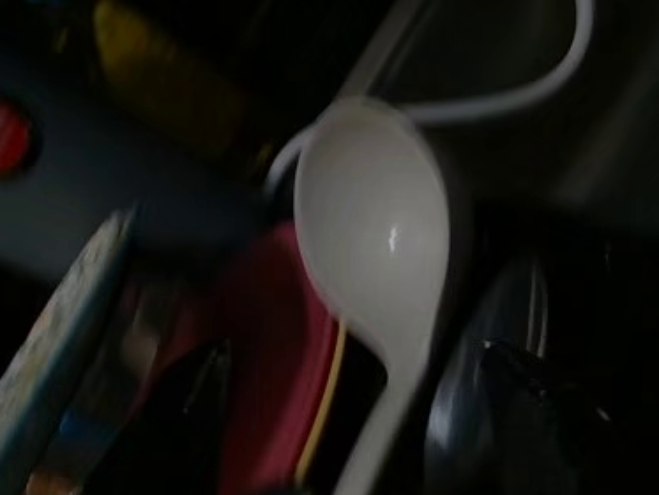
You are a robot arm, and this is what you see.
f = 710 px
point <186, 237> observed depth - 41 centimetres
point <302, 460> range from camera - 23 centimetres
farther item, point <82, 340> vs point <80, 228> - point <80, 228>
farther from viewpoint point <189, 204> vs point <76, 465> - point <189, 204>
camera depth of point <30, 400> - 23 centimetres
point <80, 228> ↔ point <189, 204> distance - 6 centimetres
